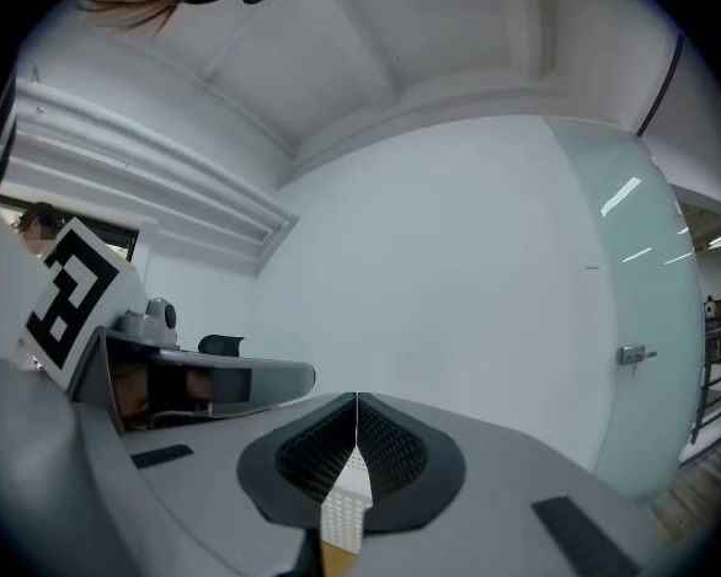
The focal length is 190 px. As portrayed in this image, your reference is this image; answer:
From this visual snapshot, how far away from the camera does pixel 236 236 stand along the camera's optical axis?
1.399 m

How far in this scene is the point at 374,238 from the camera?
1071 mm

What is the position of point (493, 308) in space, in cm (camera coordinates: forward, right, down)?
(72.8, 59.8, 8.2)

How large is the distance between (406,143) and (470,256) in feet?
2.982

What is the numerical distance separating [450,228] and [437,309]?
1.377 ft

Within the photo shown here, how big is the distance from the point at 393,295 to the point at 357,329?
10.77 inches

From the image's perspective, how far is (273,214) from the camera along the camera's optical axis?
1.322 meters

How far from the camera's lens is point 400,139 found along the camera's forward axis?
111.7cm

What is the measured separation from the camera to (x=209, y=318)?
1.187 metres

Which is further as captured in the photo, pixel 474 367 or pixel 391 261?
pixel 391 261

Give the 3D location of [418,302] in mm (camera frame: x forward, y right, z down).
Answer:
(893, 288, 66)

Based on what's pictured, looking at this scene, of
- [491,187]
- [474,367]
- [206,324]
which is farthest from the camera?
[206,324]

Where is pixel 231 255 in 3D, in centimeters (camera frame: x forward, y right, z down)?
(138.1, -107.8, -29.1)

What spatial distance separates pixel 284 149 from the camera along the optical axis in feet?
5.834

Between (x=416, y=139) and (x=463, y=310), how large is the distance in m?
1.148

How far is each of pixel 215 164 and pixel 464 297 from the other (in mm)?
1533

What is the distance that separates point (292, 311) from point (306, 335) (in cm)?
21.9

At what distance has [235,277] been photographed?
1.403m

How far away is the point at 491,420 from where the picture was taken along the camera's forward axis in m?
0.626

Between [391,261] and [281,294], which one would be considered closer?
[391,261]

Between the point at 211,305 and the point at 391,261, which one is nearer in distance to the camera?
the point at 391,261

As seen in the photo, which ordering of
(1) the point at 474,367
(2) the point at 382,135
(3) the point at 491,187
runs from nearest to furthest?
1. (1) the point at 474,367
2. (3) the point at 491,187
3. (2) the point at 382,135

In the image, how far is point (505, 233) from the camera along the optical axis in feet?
2.458
